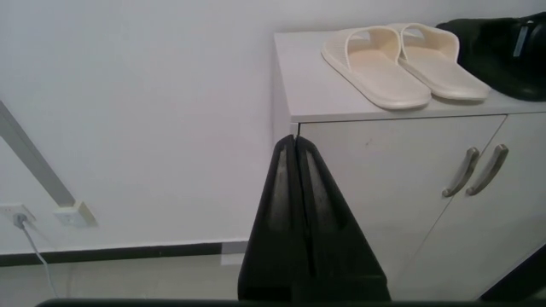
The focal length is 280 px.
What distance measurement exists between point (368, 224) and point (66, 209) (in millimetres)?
707

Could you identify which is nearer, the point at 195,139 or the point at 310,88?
the point at 310,88

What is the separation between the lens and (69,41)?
0.456 metres

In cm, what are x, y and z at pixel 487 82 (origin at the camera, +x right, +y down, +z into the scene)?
(25.3, -8.8, 32.0)

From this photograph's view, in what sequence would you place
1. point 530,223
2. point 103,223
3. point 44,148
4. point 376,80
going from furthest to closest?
point 103,223 → point 44,148 → point 530,223 → point 376,80

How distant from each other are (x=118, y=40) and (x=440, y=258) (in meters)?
0.693

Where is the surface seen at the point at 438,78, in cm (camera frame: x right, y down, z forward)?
(18.2, -8.5, 29.8)

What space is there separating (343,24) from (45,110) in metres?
0.576

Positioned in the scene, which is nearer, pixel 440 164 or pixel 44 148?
pixel 440 164

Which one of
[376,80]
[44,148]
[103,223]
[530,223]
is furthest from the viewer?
[103,223]

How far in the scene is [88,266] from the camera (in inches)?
33.53

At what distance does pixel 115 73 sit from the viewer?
0.495 m

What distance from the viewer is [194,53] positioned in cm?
48.5

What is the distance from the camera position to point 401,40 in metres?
0.331

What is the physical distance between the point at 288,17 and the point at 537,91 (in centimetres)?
34.8

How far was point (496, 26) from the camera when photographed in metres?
0.348

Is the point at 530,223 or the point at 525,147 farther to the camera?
the point at 530,223

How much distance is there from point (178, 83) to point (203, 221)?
41.7cm

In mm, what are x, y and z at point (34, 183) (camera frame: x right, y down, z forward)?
(-550, 62, 644)

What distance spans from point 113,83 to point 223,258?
60.4cm

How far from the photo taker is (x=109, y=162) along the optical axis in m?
0.623

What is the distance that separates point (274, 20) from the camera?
46.3cm

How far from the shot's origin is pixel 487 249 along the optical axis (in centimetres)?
50.5
